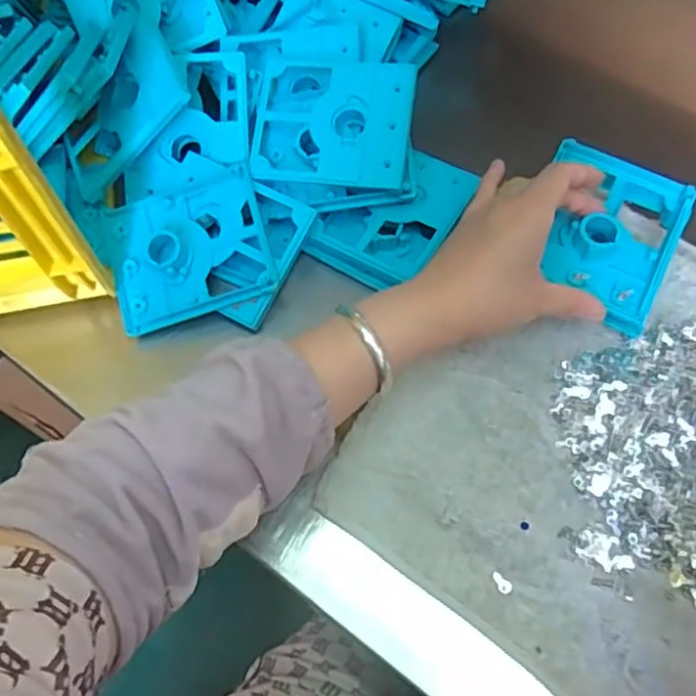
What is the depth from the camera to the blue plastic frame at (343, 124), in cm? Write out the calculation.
Edge pixels: (254, 125), (411, 125)
Physical size across the line of sight ≈ 11.7 cm
Size in the image = 411 - 254 = 157 px
Focal length ≈ 670 px
Depth = focal length × physical size / size in the image = 670 × 11.7 / 157 = 49.9 cm
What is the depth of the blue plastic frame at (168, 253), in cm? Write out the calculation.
Edge pixels: (96, 254), (258, 209)
Physical size across the line of sight ≈ 12.3 cm
Size in the image = √((258 - 96)² + (254 - 209)²) = 168 px
Depth = focal length × physical size / size in the image = 670 × 12.3 / 168 = 49.1 cm
